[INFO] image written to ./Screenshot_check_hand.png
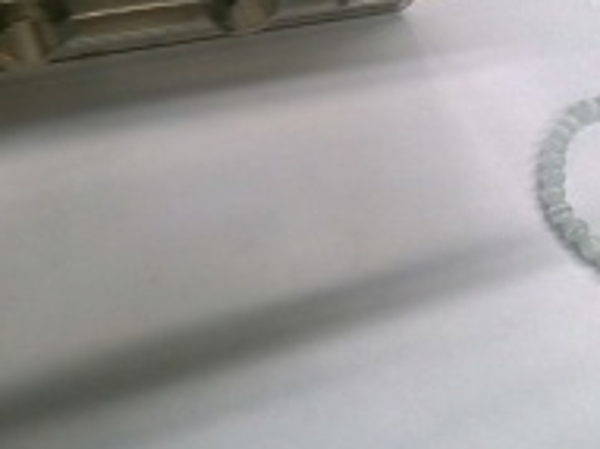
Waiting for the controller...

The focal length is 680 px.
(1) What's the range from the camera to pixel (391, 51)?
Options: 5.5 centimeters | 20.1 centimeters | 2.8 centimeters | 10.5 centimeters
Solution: 20.1 centimeters
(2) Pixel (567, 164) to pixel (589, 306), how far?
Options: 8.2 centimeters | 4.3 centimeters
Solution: 4.3 centimeters
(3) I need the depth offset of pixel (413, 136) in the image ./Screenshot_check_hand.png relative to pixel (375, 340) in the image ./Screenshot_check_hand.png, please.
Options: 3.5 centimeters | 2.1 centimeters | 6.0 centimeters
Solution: 3.5 centimeters
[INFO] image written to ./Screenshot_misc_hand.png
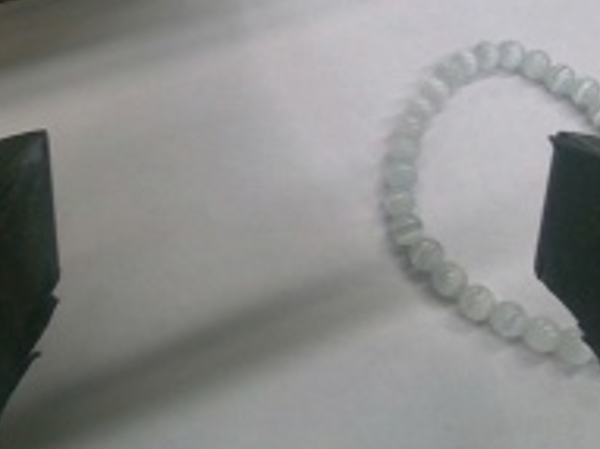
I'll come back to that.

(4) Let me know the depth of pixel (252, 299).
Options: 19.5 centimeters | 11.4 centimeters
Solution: 11.4 centimeters
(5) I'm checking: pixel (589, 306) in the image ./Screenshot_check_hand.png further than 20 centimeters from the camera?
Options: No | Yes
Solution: No
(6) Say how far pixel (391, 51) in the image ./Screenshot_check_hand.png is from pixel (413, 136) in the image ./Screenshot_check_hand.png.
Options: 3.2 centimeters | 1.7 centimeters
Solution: 3.2 centimeters
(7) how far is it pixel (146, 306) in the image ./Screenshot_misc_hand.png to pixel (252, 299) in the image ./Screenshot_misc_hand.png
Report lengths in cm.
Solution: 1.8 centimeters
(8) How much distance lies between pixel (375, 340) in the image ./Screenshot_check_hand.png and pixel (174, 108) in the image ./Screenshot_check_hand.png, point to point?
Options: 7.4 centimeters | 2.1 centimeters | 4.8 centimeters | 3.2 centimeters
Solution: 7.4 centimeters
